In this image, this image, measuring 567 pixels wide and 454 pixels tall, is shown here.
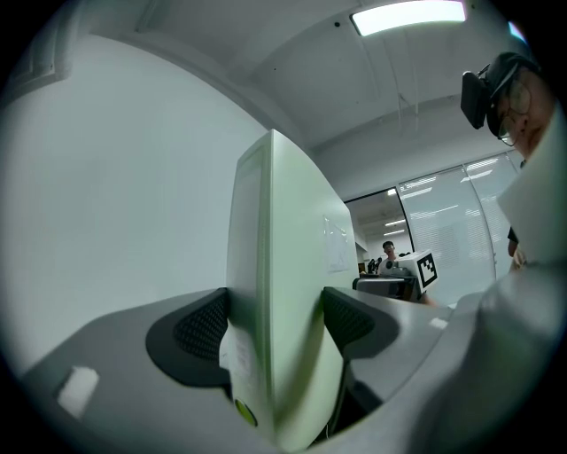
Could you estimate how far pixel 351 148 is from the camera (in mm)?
2005

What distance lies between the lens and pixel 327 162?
2.247 m

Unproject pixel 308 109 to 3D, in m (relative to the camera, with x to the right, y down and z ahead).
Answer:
(0.402, -1.752, 1.614)

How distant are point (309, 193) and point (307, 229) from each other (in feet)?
0.099

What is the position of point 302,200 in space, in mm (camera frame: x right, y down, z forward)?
(15, -19, 98)

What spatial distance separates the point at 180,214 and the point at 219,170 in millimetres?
276

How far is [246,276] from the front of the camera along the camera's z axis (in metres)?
0.074

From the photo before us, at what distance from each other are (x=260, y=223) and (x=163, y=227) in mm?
460

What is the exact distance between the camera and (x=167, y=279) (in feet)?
1.071

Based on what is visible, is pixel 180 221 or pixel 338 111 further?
pixel 338 111

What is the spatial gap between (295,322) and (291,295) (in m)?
0.018

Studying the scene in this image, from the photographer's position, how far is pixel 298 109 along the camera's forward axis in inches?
63.46

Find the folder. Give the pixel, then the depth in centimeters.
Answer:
[283,292], 6.8 centimeters

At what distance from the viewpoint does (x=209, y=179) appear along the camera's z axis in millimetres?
514

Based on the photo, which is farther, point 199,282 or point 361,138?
point 361,138

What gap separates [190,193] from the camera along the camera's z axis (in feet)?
1.440

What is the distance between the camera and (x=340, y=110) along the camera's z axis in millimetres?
1580

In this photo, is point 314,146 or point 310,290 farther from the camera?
point 314,146
